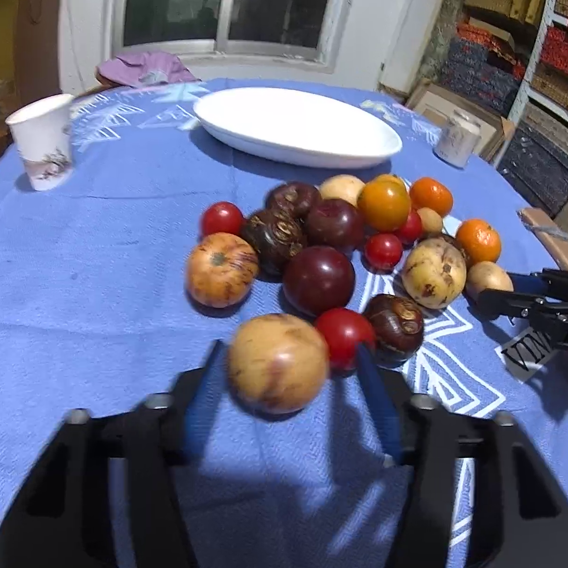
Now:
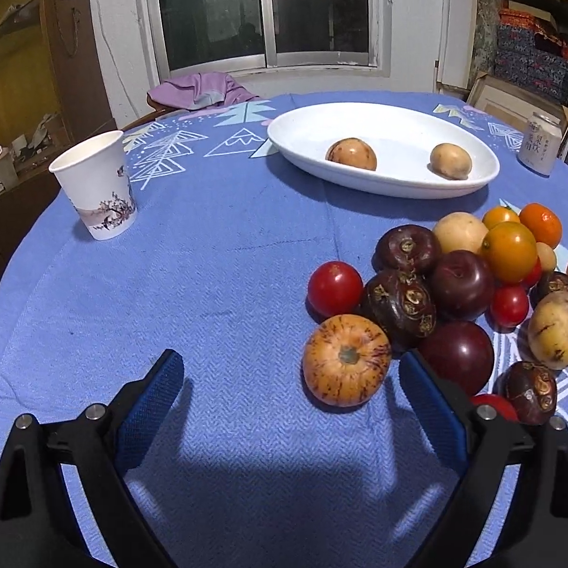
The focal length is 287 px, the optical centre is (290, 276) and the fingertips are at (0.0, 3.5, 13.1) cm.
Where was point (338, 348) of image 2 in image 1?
[210, 254]
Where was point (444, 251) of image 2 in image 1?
[321, 201]
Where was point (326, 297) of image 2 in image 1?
[213, 227]
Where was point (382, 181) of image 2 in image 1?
[279, 147]
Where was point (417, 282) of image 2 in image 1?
[290, 218]
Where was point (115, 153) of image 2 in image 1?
[63, 114]
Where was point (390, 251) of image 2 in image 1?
[275, 199]
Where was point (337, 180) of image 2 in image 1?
[243, 148]
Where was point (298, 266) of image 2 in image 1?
[198, 210]
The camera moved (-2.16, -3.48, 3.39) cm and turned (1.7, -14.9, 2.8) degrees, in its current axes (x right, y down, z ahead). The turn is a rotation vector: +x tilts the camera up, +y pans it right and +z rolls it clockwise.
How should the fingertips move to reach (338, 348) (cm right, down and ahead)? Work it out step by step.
Match in image 1: (210, 254)
Lens distortion: small
Corrected for the turn = (210, 254) rotated by (-1.7, 14.9, -2.8) degrees = (286, 265)
Parallax in y = 265 - 348 = -83 px
Pixels from centre = 265 - 276 = -11 px
Depth = (focal length * move down - pixels from centre * move ahead) / parallax = (287 * (-3.48) - (-11) * 3.39) / (-83) = (-998.76 - (-37.29)) / (-83) = -961.47 / (-83) = 11.6 cm
Right of the camera = (x - centre x) * depth / focal length = (338 - 290) * 11.6 / 287 = 1.9 cm
Down from the camera = (y - centre y) * depth / focal length = (348 - 276) * 11.6 / 287 = 2.9 cm
From the fingertips = (right, down, depth) - fingertips = (1.9, 2.9, 11.6) - (0.0, 3.5, 13.1) = (1.9, -0.6, -1.5) cm
If I closed now, would that point be between the fingertips? yes
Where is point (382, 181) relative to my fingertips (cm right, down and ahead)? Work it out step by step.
Match in image 1: (279, 147)
Lens distortion: too large to triangulate
Depth ≈ 19.1 cm
Right of the camera ≈ 6.6 cm
Down from the camera ≈ -6.8 cm
From the fingertips = (right, down, depth) - fingertips = (6.6, -6.8, 19.1) - (0.0, 3.5, 13.1) = (6.6, -10.3, 6.0) cm
If I closed now, would that point be between the fingertips? no
